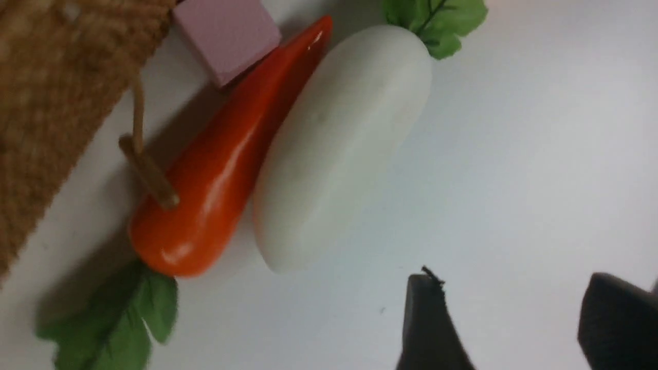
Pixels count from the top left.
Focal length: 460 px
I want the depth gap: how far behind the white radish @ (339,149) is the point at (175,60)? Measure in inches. 1.5
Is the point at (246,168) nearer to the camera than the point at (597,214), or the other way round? point at (246,168)
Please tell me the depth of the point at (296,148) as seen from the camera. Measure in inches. 7.5
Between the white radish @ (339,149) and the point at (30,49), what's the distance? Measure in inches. 4.3
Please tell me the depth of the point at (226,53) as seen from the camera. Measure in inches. 7.9
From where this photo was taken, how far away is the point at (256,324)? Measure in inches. 9.4
